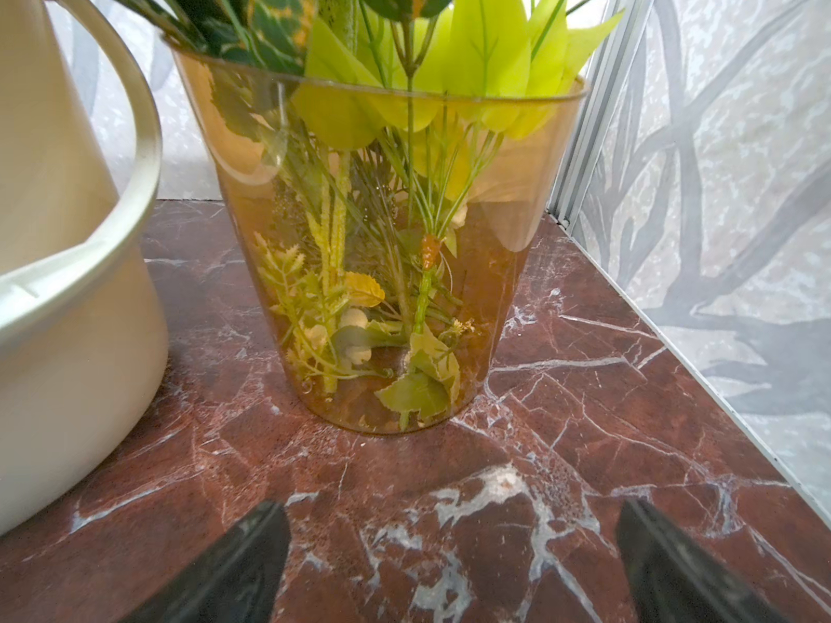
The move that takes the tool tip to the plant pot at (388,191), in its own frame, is 0.02 m to the left, 0.07 m up and 0.06 m forward.
